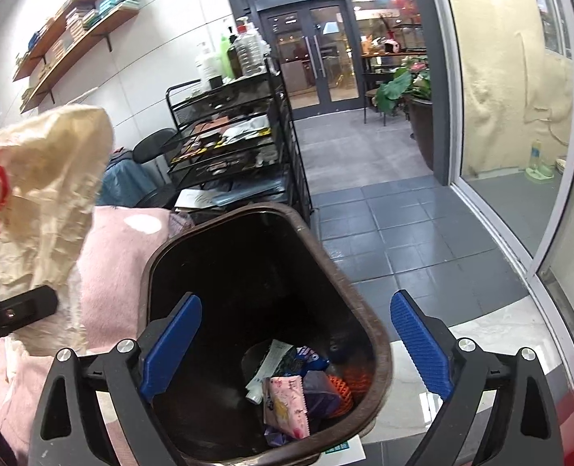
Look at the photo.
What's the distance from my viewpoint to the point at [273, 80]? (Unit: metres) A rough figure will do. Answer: It's about 0.63 metres away.
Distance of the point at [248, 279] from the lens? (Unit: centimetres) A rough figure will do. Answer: The depth is 39 centimetres.
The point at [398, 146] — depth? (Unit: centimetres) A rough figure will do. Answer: About 217 centimetres.
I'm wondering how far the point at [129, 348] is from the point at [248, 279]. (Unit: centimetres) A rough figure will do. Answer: It comes to 33 centimetres.
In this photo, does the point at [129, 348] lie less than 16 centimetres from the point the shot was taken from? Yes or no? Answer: Yes
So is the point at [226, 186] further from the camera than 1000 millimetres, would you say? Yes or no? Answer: No
